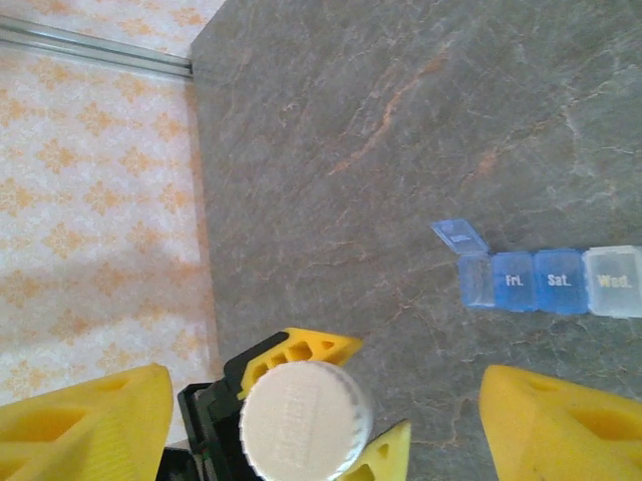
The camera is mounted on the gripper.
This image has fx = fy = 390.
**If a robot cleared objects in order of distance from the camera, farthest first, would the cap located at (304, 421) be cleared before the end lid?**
no

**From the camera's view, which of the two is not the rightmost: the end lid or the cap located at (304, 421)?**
the cap

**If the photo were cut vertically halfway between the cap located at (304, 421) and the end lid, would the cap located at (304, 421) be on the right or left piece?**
left

